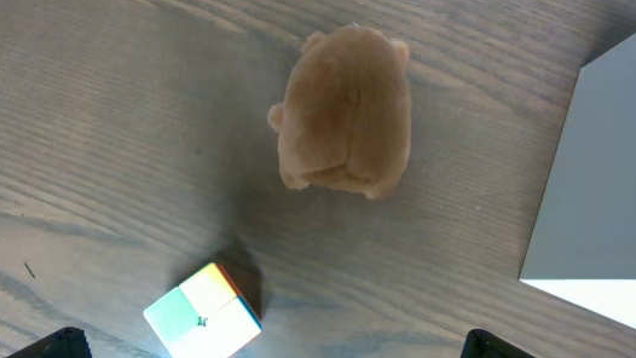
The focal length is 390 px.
width of the plush in scene = 9.7 cm.
the small multicoloured cube observed depth = 22.2 cm.
